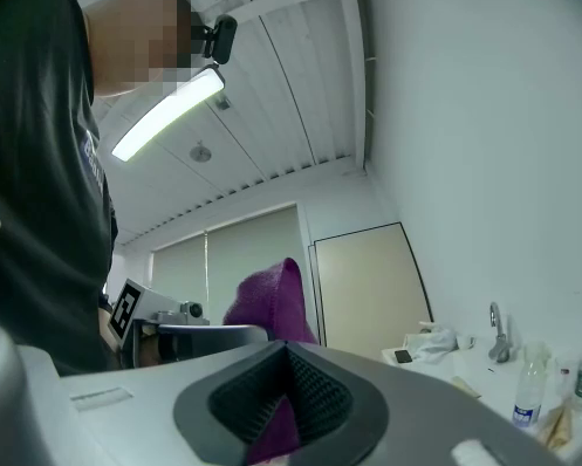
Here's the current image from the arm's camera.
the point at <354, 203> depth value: 7.3 feet
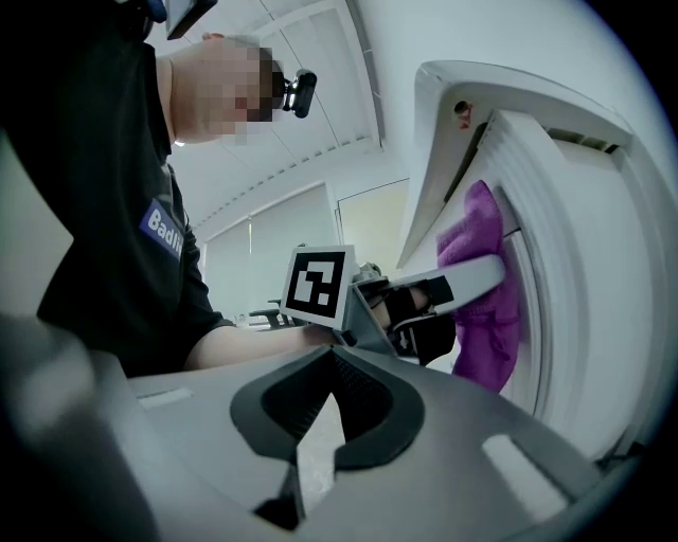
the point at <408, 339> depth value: 0.4 feet
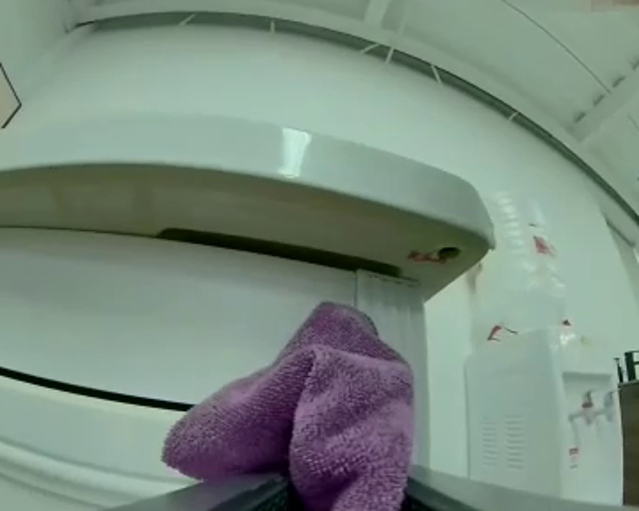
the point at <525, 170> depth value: 4.9 feet
